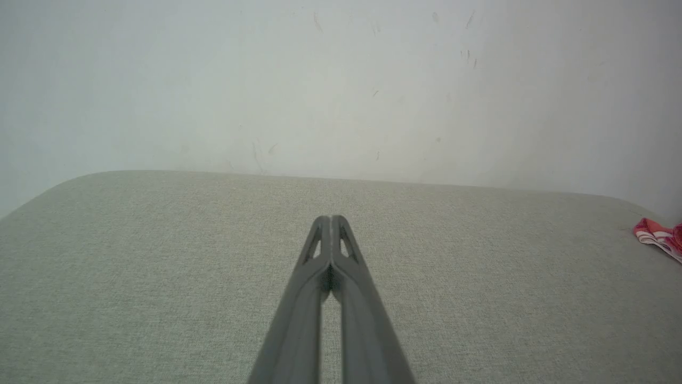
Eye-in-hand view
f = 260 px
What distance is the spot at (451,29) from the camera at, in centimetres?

44.6cm

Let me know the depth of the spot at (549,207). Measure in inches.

14.8in

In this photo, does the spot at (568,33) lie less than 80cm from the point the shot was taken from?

Yep

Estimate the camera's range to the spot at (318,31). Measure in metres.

0.439m

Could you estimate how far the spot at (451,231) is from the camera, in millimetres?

307mm

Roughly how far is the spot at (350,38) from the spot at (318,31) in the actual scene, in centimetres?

5.6cm

